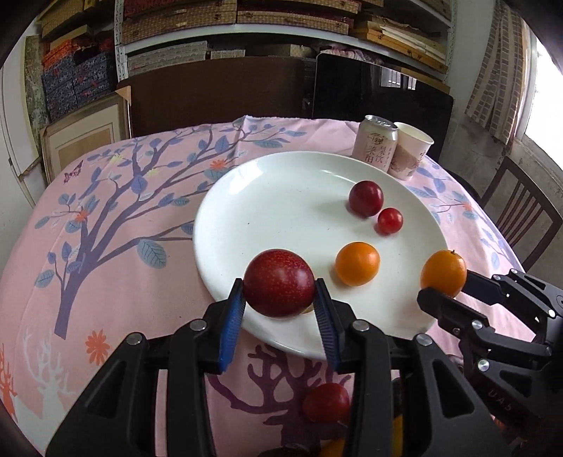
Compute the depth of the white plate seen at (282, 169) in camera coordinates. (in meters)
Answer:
0.27
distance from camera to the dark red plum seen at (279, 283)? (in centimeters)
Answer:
10
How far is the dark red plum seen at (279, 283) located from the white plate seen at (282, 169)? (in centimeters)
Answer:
20
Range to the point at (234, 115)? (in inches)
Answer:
35
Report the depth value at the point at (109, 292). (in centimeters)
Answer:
16
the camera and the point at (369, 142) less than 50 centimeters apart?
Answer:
yes
